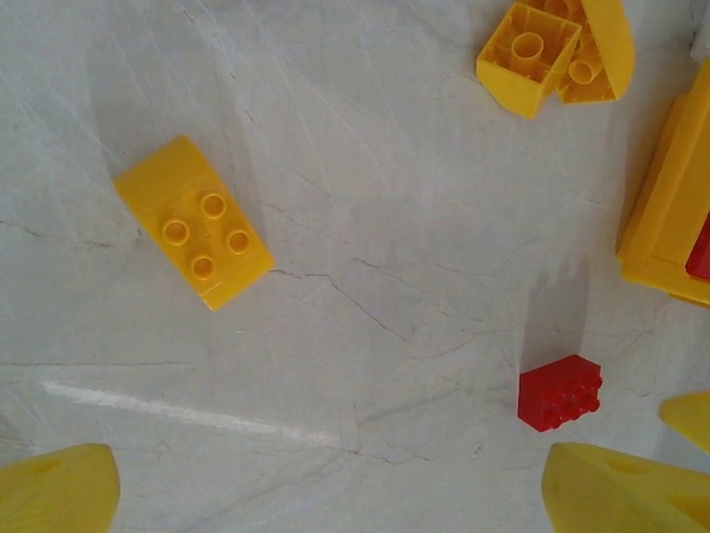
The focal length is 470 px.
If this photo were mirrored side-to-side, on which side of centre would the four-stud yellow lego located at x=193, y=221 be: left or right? Right.
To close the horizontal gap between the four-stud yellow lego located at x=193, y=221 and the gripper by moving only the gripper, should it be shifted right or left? Left.
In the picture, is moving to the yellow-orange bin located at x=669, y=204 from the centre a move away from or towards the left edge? Away from.
